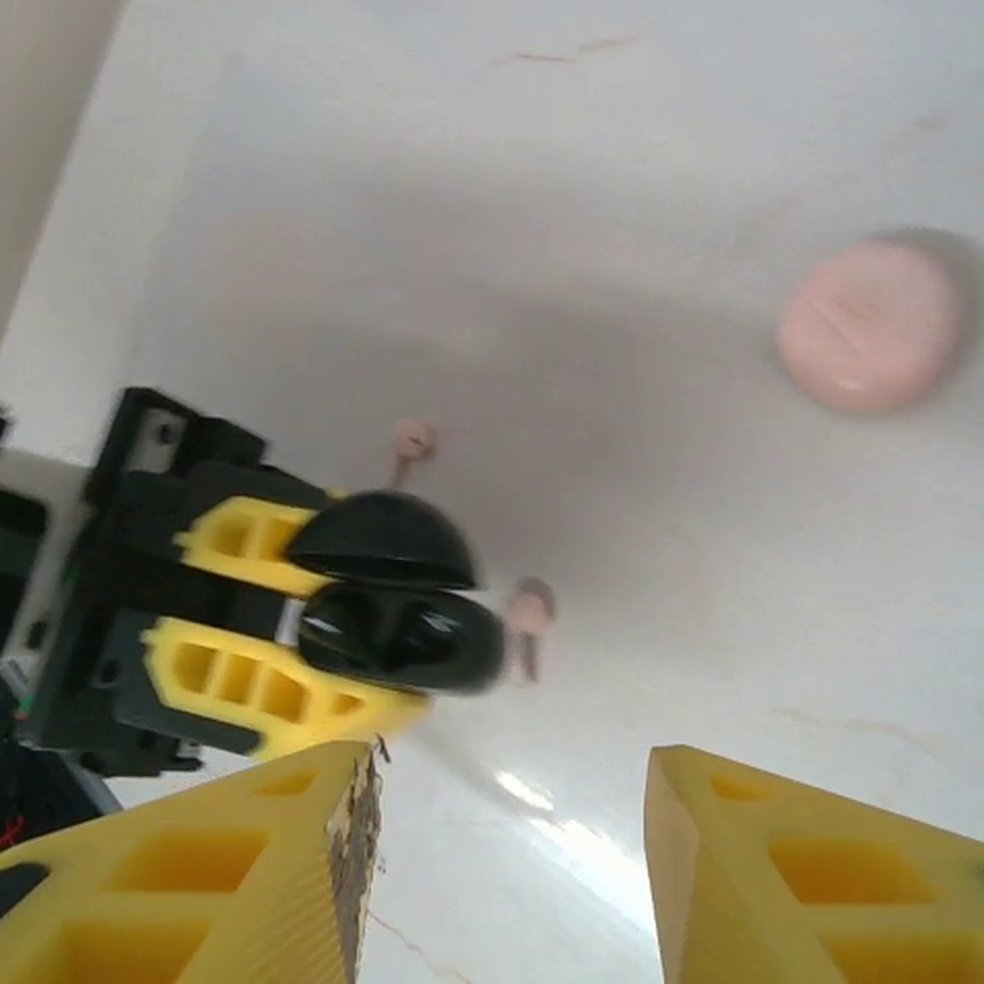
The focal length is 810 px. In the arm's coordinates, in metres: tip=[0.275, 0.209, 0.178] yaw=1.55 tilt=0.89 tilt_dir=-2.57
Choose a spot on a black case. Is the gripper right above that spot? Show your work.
Black case: pixel (398, 616)
Where the gripper would land: (842, 728)
Error right in the picture: about -0.061 m
Error up in the picture: about 0.026 m
Picture right, in the arm's axes = (cos(yaw), sin(yaw)) = (cos(1.55), sin(1.55)) = (0.021, 1.000)
Picture up, in the arm's axes = (-sin(yaw), cos(yaw)) = (-1.000, 0.021)
Move = error right * picture right + error up * picture up = -0.061 * (0.021, 1.000) + 0.026 * (-1.000, 0.021) = (-0.027, -0.060) m
Target = tip + move = (0.275, 0.209) + (-0.027, -0.060) = (0.248, 0.149) m
Length of the move = sqrt((-0.027)^2 + (-0.060)^2) = 0.066 m
Lined up (within 0.02 m)? 0.066 >= 0.02, so no
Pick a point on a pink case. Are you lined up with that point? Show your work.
Pink case: pixel (872, 324)
Where the gripper would land: (842, 728)
Error right in the picture: about 0.023 m
Error up in the picture: about 0.108 m
Picture right, in the arm's axes = (cos(yaw), sin(yaw)) = (cos(1.55), sin(1.55)) = (0.021, 1.000)
Picture up, in the arm's axes = (-sin(yaw), cos(yaw)) = (-1.000, 0.021)
Move = error right * picture right + error up * picture up = 0.023 * (0.021, 1.000) + 0.108 * (-1.000, 0.021) = (-0.108, 0.025) m
Target = tip + move = (0.275, 0.209) + (-0.108, 0.025) = (0.167, 0.234) m
Length of the move = sqrt((-0.108)^2 + 0.025^2) = 0.111 m
Lined up (within 0.02 m)? 0.111 >= 0.02, so no
